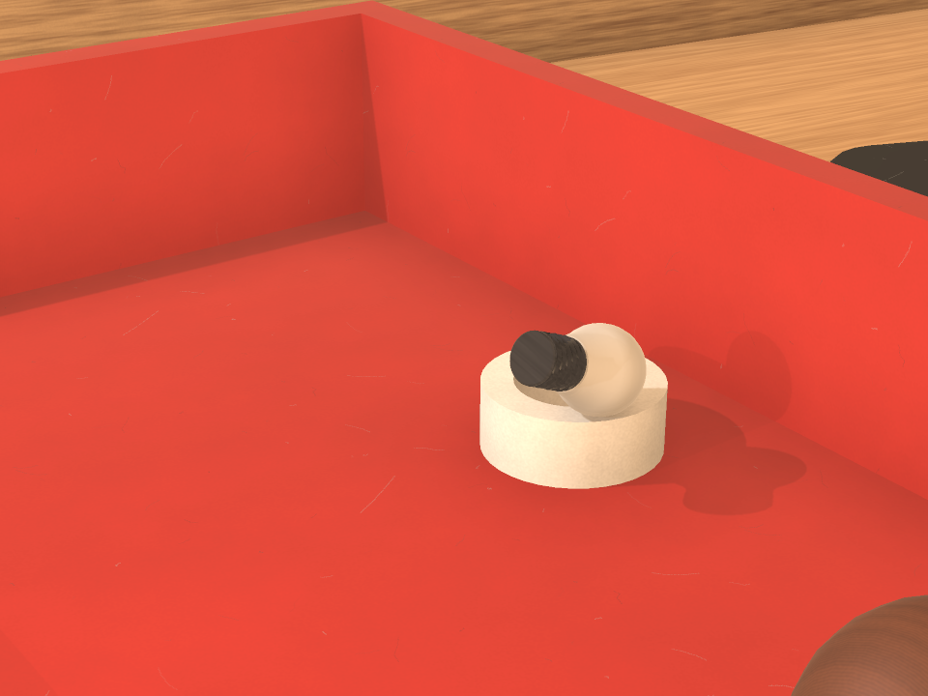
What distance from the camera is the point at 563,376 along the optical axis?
426 millimetres

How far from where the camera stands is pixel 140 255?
59.4cm

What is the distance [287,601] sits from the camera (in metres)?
0.407

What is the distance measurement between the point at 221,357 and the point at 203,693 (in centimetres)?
16.9

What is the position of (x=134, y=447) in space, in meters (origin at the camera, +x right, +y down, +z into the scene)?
(-0.088, 0.026, 0.476)

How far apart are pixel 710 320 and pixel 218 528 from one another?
0.154 meters

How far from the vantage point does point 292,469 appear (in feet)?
1.525

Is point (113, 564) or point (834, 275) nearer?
point (113, 564)

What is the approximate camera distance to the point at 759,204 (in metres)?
0.475

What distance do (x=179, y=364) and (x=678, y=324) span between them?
0.146m

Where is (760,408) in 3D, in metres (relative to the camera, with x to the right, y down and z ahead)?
(0.082, 0.017, 0.495)

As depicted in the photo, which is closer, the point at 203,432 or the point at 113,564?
the point at 113,564

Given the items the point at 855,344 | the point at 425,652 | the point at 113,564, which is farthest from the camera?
the point at 855,344

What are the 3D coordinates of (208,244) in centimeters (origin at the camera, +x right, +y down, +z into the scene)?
(-8.7, -3.5, 60.8)

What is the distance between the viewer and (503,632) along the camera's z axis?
15.59 inches

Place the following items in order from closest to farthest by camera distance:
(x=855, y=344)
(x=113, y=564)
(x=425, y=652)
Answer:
(x=425, y=652) → (x=113, y=564) → (x=855, y=344)

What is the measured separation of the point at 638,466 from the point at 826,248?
0.074 meters

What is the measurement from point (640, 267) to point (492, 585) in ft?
0.465

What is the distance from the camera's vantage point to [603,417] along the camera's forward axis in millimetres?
451

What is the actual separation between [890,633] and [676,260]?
22.1cm

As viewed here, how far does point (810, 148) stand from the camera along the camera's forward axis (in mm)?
720

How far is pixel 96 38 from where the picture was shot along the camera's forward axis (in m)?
0.727
